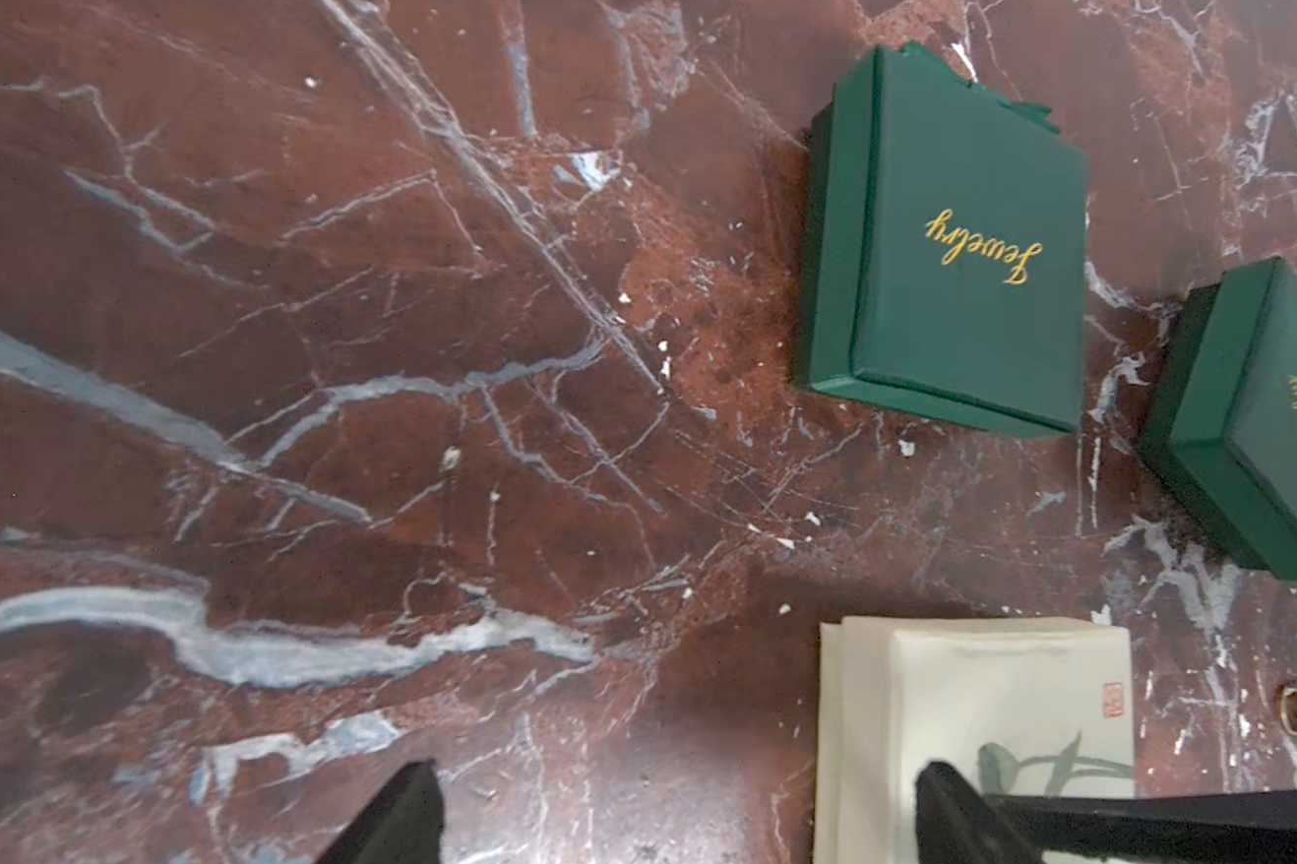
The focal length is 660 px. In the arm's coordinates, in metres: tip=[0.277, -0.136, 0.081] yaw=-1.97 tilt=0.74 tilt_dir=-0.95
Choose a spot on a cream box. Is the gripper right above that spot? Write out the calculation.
Cream box: at (972, 686)
Going straight down, the gripper lands at: (555, 693)
Error right in the image ≈ 0.098 m
Error up in the image ≈ 0.000 m
Image right, in the arm's axes = (cos(yaw), sin(yaw)) = (cos(-1.97), sin(-1.97)) = (-0.389, -0.921)
Image up, in the arm's axes = (-sin(yaw), cos(yaw)) = (0.921, -0.389)
Move = error right · image right + error up · image up = 0.098 · (-0.389, -0.921) + 0.000 · (0.921, -0.389) = (-0.038, -0.090) m
New position = tip + move = (0.277, -0.136) + (-0.038, -0.090) = (0.239, -0.226) m
Length of the move = √((-0.038)² + (-0.090)²) = 0.098 m
Lined up (within 0.02 m)? 0.098 ≥ 0.02, so no
